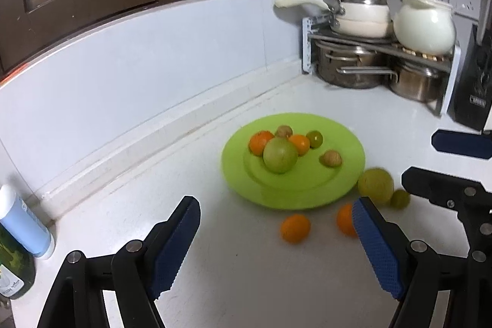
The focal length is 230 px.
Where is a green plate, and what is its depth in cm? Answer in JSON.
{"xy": [339, 183], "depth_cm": 30.3}
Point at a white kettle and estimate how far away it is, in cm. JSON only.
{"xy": [424, 26], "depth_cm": 36.8}
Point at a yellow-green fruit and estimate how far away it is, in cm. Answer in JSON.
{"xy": [375, 181], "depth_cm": 26.4}
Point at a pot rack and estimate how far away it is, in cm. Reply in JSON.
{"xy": [354, 41], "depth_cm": 49.7}
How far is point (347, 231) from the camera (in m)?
0.240
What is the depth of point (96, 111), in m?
0.295
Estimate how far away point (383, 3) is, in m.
0.470
